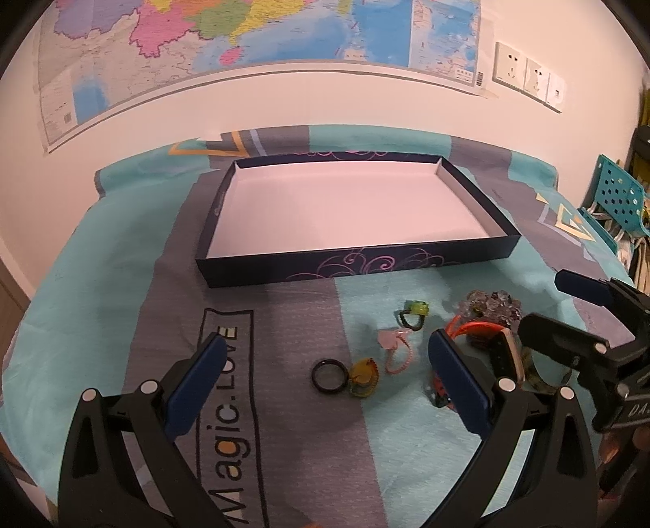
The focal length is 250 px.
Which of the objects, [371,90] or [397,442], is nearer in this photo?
[397,442]

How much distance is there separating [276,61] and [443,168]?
301 mm

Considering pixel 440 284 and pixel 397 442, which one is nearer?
pixel 397 442

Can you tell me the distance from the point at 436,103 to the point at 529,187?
0.813 feet

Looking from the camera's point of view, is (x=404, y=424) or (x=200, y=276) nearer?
(x=404, y=424)

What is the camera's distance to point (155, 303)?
6.79 inches

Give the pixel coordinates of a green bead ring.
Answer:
[414,313]

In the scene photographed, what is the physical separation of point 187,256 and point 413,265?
0.673 ft

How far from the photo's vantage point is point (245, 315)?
6.75 inches

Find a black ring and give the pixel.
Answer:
(330, 376)

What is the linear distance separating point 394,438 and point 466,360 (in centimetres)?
7.3

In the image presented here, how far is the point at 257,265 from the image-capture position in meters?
0.176

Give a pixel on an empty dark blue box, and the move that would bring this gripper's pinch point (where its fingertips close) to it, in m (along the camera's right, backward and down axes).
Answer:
(325,266), offset (-0.001, -0.055, -0.032)

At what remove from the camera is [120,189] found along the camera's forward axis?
0.333m

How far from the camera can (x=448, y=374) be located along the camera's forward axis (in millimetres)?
86

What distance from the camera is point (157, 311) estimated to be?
0.167 meters

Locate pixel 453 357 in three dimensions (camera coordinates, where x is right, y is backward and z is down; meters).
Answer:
(0.050, -0.084, 0.037)

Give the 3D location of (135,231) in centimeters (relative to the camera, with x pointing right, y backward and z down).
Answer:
(-23.6, -24.0, -3.8)

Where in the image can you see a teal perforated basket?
(618,195)

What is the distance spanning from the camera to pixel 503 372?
0.410ft

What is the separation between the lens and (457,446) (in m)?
0.104
